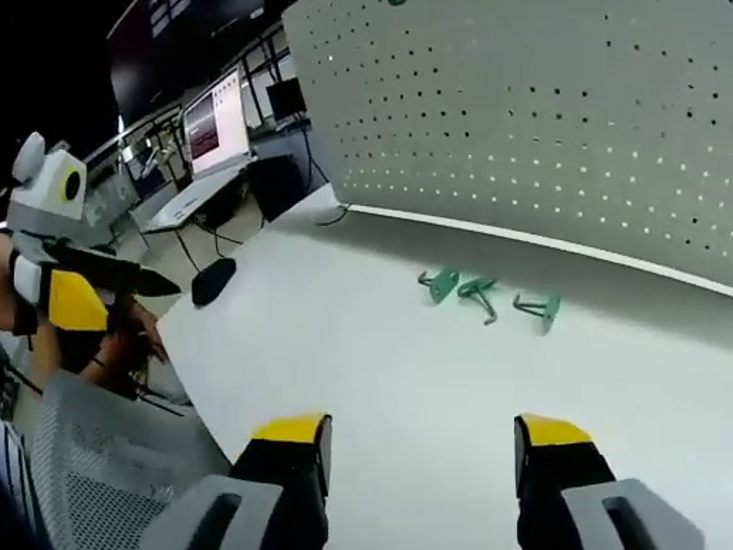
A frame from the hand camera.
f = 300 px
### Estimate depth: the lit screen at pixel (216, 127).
26.2 in

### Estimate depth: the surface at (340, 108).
15.1 in

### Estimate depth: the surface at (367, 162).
16.6 in

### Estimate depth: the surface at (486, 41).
8.1 in

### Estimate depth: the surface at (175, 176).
154.5 in

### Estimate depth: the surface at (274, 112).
102.3 in

